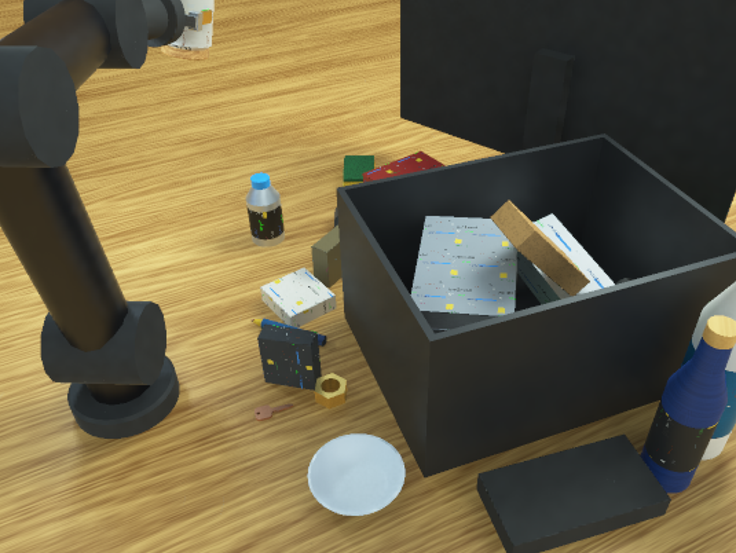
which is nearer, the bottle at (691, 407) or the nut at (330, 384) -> The bottle
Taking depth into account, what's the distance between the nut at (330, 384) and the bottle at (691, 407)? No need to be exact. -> 43 cm
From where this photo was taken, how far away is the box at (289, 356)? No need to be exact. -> 88 cm
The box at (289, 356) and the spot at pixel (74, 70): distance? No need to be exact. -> 40 cm
